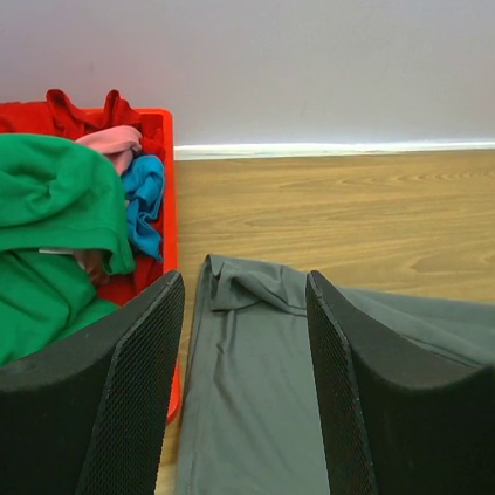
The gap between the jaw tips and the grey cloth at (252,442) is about 0.316 m.
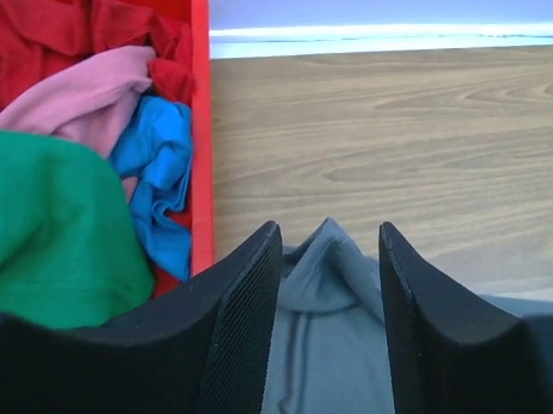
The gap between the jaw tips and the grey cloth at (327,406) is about 0.239 m.
